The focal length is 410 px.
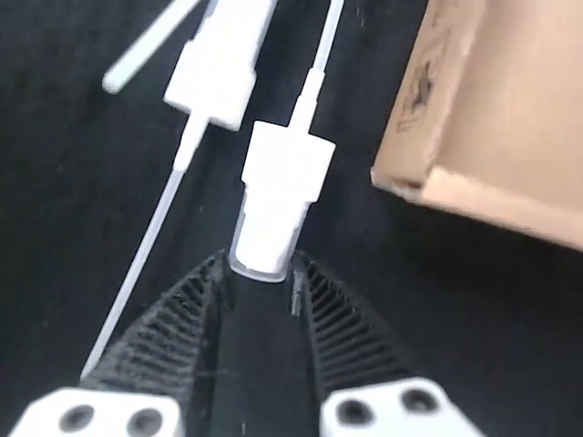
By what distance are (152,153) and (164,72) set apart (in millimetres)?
25

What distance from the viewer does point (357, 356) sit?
0.090 metres

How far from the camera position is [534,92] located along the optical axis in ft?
0.417

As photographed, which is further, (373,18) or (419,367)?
(373,18)

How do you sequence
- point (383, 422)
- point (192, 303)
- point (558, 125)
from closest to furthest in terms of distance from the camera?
point (383, 422) < point (192, 303) < point (558, 125)

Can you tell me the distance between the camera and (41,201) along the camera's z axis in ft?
0.444

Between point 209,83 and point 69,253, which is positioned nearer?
point 209,83

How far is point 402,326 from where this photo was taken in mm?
144

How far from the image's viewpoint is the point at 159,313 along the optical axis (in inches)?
3.94

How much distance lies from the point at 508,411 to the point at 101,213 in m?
0.160

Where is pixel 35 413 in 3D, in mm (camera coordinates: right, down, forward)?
(-44, 35, 73)

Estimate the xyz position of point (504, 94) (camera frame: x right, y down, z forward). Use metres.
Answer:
(0.067, -0.037, 0.127)

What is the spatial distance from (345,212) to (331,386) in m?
0.063

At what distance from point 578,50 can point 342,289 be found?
10.3cm

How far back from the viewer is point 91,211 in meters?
0.135

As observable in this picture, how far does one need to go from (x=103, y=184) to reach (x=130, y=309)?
0.043 m

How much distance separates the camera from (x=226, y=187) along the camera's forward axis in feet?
0.436

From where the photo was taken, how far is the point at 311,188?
112 mm

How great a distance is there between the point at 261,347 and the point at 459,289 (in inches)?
2.80

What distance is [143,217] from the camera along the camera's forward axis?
13.5 cm

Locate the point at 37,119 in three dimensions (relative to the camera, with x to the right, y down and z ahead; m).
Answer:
(-0.078, -0.030, 0.131)

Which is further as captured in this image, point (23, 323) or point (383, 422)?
point (23, 323)

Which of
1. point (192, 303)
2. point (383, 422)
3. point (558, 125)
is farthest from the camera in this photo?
point (558, 125)
